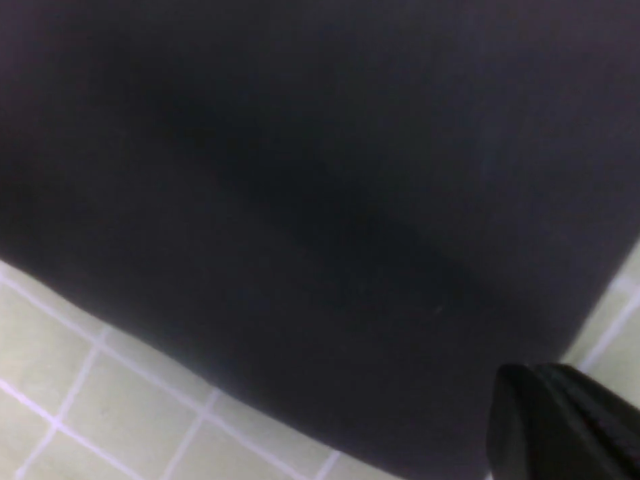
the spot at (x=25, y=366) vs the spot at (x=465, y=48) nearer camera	the spot at (x=465, y=48)
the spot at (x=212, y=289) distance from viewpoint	9 inches
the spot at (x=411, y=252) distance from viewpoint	8 inches
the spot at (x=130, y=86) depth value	8 inches
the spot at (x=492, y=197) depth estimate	8 inches
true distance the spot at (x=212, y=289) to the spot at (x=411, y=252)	3 inches
